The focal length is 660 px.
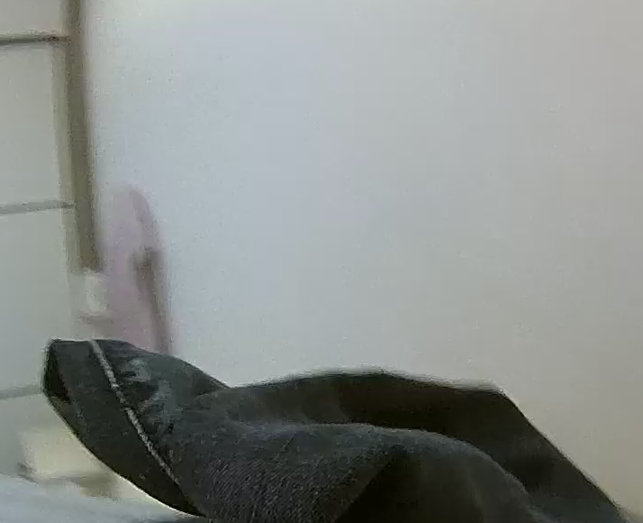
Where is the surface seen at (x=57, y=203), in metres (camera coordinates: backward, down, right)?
(-2.107, -0.212, -0.869)

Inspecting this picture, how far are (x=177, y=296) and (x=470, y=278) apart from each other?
96.2 cm

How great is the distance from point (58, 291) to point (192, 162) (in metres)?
1.031

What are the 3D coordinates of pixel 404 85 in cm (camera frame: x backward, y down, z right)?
(-73.5, -19.9, 9.5)

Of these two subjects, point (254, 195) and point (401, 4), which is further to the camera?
point (254, 195)

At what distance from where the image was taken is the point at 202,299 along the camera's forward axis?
135.3 cm

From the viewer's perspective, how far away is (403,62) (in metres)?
0.733

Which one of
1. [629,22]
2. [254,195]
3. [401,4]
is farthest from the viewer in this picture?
[254,195]

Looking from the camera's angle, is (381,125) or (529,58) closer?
(529,58)

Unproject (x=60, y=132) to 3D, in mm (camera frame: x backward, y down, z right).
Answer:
(-2112, -457, -860)

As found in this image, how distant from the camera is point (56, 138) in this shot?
6.908ft

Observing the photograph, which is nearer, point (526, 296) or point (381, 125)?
point (526, 296)

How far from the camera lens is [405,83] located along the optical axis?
0.731m

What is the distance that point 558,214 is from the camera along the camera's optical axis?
21.91 inches

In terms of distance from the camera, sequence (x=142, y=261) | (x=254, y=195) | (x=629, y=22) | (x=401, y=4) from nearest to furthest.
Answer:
(x=629, y=22) → (x=401, y=4) → (x=254, y=195) → (x=142, y=261)

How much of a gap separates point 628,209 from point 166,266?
1.220m

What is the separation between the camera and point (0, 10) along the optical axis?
1994 millimetres

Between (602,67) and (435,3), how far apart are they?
0.230 m

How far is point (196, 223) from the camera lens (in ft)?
4.398

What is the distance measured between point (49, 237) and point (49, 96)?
0.487m

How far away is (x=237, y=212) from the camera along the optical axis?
3.824ft

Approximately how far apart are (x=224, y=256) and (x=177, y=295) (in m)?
0.320

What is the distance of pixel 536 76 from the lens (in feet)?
1.861
